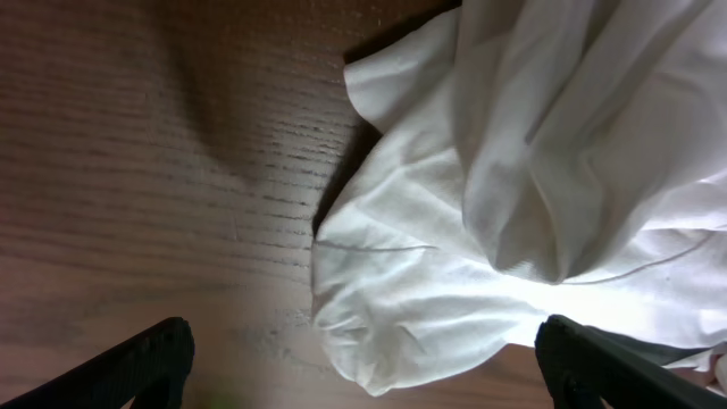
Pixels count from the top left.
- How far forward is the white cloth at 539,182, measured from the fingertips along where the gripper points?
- 0.016 meters in the pointing direction.
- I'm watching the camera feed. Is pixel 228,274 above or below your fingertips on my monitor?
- In the picture, pixel 228,274 is above the fingertips.
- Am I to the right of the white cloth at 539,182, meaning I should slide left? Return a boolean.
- false
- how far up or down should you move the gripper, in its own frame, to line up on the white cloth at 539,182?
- Estimate: 0.036 meters up.
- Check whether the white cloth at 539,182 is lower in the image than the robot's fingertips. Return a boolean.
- False.
